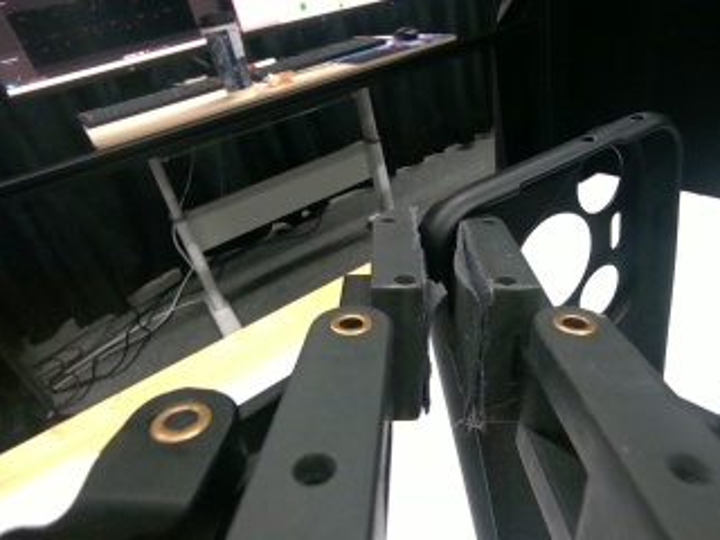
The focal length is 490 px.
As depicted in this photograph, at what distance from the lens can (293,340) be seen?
0.478 m

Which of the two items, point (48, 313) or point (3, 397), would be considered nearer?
point (3, 397)

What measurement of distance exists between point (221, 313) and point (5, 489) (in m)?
1.354

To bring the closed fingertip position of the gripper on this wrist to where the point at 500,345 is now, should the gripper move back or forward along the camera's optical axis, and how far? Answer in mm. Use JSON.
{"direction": "back", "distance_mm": 29}

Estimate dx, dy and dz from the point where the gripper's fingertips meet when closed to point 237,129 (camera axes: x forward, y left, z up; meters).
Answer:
(0.953, 0.277, 0.301)

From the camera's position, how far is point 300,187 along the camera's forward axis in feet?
6.087

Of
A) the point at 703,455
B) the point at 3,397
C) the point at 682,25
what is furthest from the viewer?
the point at 3,397

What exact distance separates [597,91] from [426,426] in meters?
1.307

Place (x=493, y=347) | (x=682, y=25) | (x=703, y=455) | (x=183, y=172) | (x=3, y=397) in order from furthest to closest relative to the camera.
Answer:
(x=183, y=172)
(x=3, y=397)
(x=682, y=25)
(x=493, y=347)
(x=703, y=455)

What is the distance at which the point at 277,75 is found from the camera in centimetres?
132.0

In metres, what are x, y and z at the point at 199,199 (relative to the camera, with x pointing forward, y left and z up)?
(1.913, 0.606, 0.270)

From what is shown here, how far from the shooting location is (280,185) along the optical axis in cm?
181.4

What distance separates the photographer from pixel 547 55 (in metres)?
1.313

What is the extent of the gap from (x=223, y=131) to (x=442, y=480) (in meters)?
0.925

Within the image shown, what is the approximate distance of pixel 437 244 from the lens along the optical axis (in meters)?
0.111

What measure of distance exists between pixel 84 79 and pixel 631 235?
5.182ft

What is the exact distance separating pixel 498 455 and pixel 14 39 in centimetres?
160.5

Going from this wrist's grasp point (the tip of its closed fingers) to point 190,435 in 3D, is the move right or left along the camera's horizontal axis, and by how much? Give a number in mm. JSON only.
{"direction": "left", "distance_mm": 39}

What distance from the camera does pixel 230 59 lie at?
117.4 cm

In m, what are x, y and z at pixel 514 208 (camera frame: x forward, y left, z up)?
(0.123, -0.040, 0.016)

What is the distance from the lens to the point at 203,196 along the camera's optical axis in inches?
75.52

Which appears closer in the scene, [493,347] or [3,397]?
[493,347]

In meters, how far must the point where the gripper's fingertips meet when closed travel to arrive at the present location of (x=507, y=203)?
0.028

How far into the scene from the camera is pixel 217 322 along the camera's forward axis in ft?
5.761

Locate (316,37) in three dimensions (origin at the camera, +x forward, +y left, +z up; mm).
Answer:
(1868, 162, 884)

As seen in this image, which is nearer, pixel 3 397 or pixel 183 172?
pixel 3 397

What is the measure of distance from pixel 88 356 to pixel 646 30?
6.502ft
